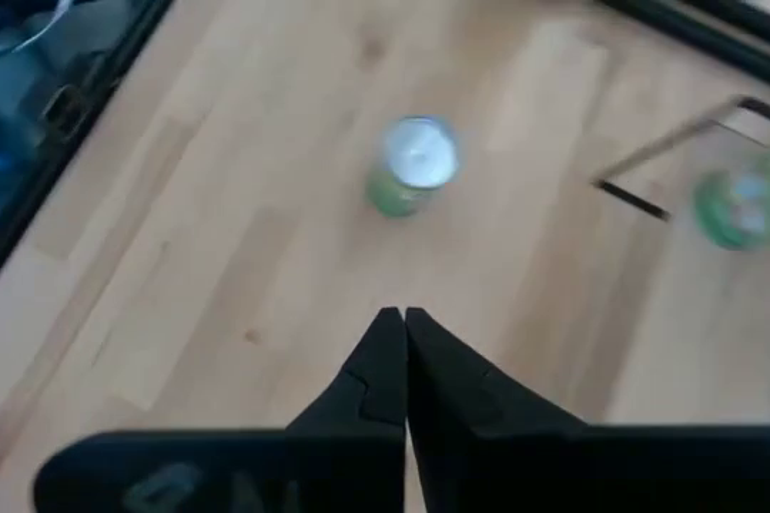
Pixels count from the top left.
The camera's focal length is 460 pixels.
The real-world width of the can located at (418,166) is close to 2.5 inches.
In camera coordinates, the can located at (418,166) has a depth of 15.6 inches.
